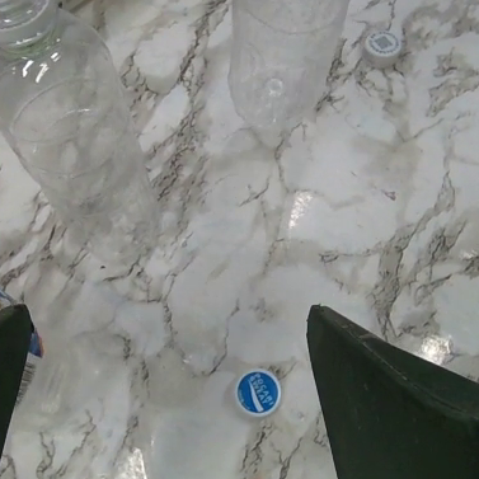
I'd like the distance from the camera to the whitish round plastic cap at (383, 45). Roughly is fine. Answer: around 40 cm
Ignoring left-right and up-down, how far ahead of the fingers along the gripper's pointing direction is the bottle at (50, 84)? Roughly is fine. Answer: around 11 cm
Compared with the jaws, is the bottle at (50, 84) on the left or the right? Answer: left
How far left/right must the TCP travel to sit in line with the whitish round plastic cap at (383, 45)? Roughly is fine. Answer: right by 17 cm
